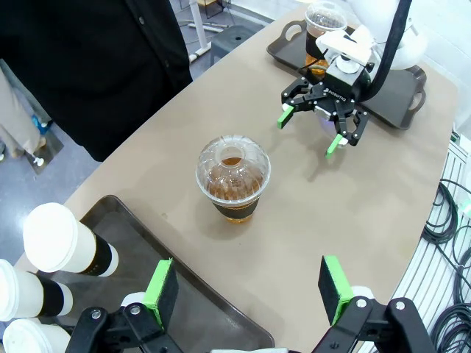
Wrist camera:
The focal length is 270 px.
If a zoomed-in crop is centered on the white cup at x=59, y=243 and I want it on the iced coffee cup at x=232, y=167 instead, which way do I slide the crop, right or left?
right

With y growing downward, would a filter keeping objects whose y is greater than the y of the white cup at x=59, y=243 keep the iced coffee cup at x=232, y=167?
no

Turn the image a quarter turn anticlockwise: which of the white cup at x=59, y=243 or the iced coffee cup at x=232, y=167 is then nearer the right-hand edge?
the white cup

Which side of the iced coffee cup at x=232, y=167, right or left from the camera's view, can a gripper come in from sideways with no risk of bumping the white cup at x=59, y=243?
right

